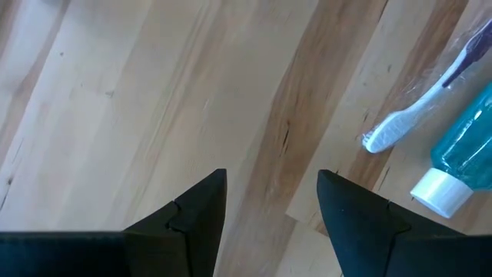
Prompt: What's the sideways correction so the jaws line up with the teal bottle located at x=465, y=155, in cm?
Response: right by 11.2

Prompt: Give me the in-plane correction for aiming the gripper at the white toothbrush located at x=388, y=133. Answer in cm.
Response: right by 8.0 / up by 0.5

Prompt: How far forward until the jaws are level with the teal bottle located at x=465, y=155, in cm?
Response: 3.1

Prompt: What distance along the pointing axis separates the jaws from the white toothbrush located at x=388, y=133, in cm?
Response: 5.5

